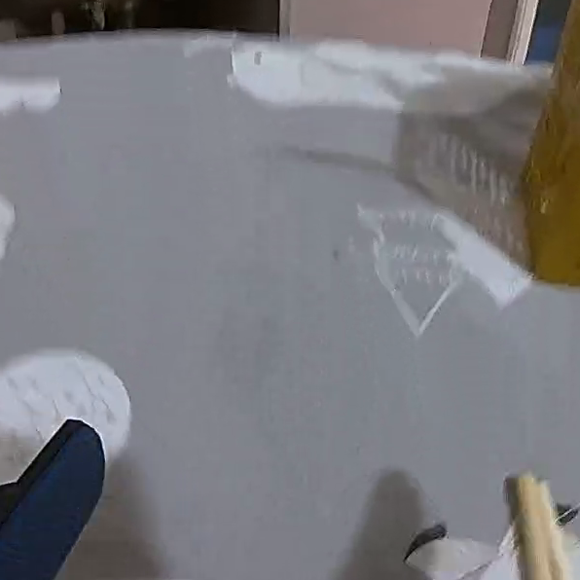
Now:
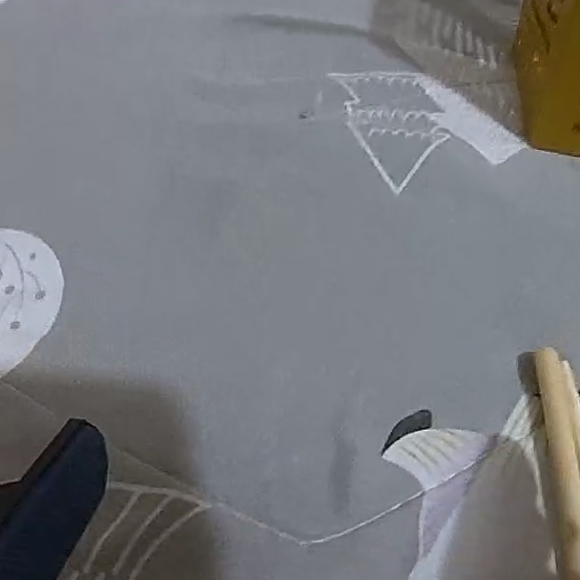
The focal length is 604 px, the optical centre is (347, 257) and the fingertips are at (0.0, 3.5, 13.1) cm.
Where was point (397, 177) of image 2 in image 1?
[418, 319]
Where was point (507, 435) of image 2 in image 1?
[506, 545]
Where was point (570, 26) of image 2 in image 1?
[576, 180]
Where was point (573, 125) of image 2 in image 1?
[575, 263]
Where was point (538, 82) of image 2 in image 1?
[545, 224]
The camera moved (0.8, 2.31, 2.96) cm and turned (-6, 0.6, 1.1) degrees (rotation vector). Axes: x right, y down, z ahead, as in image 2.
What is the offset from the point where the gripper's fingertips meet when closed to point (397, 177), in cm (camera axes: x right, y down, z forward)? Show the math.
Match in image 1: (418, 319)
Lens distortion: small
Without the rotation = (418, 319) rotated by (6, -0.6, -1.1) degrees = (412, 254)
Disparity in y = 254 - 177 = 77 px
Pixels from centre = 254 - 257 = -3 px
Depth = (focal length * move down - pixels from centre * move ahead) / disparity = (604 * 2.31 - (-3) * 2.96) / 77 = (1395.24 - (-8.88)) / 77 = 1404.12 / 77 = 18.2 cm
Right of the camera = (x - centre x) * depth / focal length = (397 - 347) * 18.2 / 604 = 1.5 cm
Down from the camera = (y - centre y) * depth / focal length = (177 - 257) * 18.2 / 604 = -2.4 cm
Offset = (right, down, depth) - fingertips = (1.5, -2.4, 18.2) - (0.0, 3.5, 13.1) = (1.5, -5.9, 5.1) cm
Between the fingers? no
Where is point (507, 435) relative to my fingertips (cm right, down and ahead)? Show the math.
Match in image 1: (506, 545)
Lens distortion: too large to triangulate
Depth by eye ~ 13.6 cm
Right of the camera ~ 3.8 cm
Down from the camera ~ 4.3 cm
Offset = (right, down, depth) - fingertips = (3.8, 4.3, 13.6) - (0.0, 3.5, 13.1) = (3.8, 0.8, 0.5) cm
Between the fingers? maybe
